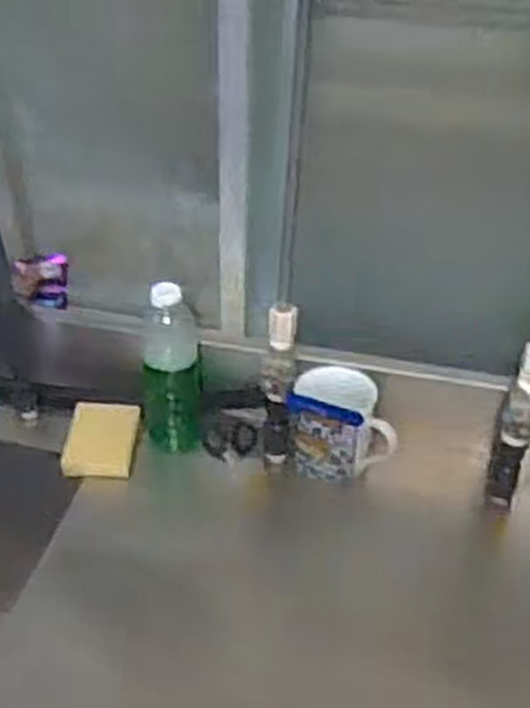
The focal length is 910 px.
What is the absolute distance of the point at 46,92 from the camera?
1090 millimetres

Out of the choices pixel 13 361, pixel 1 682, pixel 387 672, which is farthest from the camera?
pixel 13 361

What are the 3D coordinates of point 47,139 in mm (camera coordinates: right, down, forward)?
(-269, -262, 1128)

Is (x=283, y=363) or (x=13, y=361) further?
(x=13, y=361)

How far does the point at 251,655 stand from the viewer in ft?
3.040

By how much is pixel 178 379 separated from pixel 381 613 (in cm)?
34.1

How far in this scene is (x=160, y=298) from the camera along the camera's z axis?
926 mm

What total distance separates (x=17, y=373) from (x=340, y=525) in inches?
16.47

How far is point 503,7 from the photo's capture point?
1.064m

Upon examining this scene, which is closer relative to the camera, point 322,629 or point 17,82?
point 322,629

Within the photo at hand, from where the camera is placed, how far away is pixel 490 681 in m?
0.968

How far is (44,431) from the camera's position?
107.2cm

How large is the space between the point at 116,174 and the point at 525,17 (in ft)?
1.637

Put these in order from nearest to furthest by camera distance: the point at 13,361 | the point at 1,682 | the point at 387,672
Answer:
the point at 1,682, the point at 387,672, the point at 13,361

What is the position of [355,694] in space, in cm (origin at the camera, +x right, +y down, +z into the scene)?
(9.6, 36.2, 94.3)

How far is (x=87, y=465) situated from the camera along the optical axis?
0.993 m

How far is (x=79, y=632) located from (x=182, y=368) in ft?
0.959

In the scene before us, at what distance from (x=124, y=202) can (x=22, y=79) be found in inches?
7.19

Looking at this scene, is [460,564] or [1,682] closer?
[1,682]

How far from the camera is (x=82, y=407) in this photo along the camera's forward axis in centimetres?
101.7

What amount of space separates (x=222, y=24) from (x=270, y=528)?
53.4cm

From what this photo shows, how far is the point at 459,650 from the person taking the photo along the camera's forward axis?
3.225 ft

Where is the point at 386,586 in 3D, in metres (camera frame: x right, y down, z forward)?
(0.134, 0.258, 0.996)
